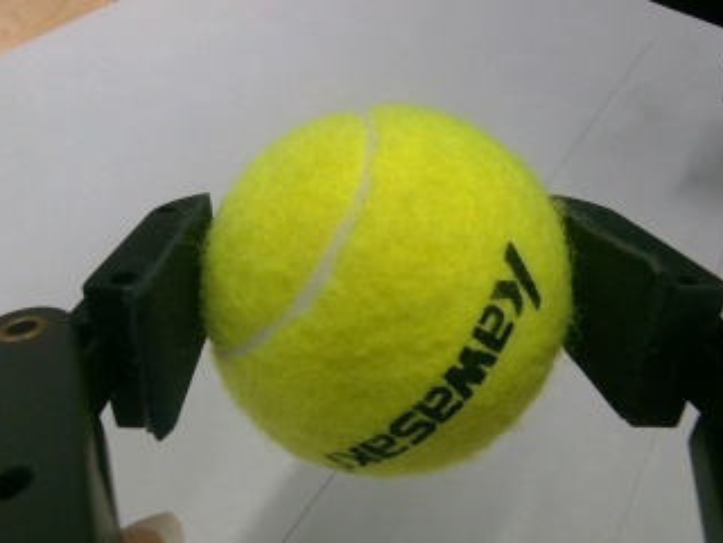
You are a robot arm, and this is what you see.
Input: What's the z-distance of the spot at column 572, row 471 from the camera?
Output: Approximately 18.5 cm.
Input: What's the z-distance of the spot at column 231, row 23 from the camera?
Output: Approximately 32.1 cm.
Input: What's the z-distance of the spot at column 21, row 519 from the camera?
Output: Approximately 4.5 cm.
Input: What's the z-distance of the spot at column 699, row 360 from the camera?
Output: Approximately 7.7 cm.
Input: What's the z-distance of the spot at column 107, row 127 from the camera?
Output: Approximately 25.7 cm.
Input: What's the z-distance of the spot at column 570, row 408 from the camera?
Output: Approximately 19.9 cm.
